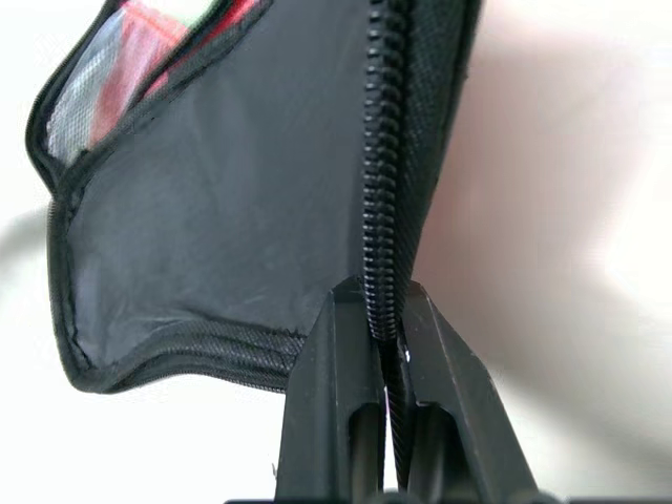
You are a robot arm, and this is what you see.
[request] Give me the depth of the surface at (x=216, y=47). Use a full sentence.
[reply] The surface at (x=216, y=47) lies at roughly 18.1 cm from the camera.
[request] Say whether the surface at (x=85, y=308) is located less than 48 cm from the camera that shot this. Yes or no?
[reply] Yes.
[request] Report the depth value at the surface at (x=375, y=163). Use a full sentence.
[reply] The picture puts the surface at (x=375, y=163) at a depth of 6.2 cm.
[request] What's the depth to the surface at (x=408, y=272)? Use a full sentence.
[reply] The picture puts the surface at (x=408, y=272) at a depth of 7.1 cm.
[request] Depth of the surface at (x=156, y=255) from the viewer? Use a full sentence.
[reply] Measured from the camera, the surface at (x=156, y=255) is 16.9 cm away.
